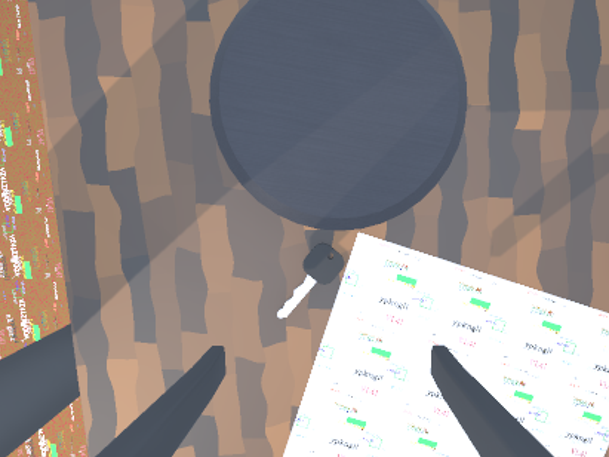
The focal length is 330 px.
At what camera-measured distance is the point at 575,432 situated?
0.205 meters

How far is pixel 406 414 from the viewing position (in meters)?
0.212

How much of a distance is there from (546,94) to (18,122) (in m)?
1.481

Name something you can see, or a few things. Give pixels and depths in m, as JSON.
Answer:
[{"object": "can", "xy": [338, 97], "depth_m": 0.088}]

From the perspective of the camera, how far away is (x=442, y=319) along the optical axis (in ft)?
0.668

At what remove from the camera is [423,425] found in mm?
212

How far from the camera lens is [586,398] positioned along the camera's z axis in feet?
0.662

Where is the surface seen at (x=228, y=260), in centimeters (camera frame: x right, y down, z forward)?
(-4.5, 2.0, 21.0)

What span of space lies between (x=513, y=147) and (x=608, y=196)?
69 millimetres

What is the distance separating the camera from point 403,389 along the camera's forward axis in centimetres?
21.1

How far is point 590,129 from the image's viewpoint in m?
0.184

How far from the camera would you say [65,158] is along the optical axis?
210 mm

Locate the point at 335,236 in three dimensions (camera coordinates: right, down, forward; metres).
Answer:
(0.022, 0.006, 0.203)

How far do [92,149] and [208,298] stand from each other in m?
0.113
